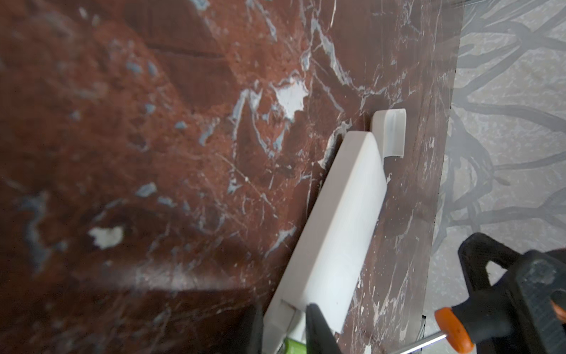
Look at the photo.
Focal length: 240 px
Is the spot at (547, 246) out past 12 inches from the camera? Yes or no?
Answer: yes
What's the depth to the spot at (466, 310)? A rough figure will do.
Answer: In this image, the depth of the spot at (466, 310) is roughly 5 inches.
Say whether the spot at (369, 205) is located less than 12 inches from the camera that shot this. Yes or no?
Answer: yes
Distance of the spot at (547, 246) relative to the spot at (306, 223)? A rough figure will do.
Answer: The spot at (306, 223) and the spot at (547, 246) sit about 25 inches from each other.
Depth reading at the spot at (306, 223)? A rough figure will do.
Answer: From where the picture was taken, the spot at (306, 223) is about 5 inches away.
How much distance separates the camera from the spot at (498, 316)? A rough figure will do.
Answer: Measured from the camera, the spot at (498, 316) is 5 inches away.
